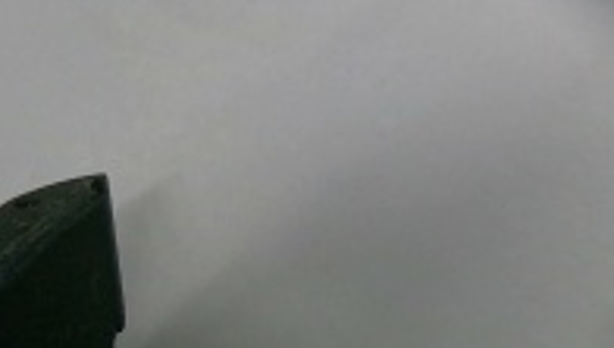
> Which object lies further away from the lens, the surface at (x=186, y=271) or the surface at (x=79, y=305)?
The surface at (x=186, y=271).
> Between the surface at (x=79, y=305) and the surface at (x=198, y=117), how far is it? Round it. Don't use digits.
Five centimetres.
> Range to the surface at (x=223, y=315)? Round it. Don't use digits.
Eleven centimetres.
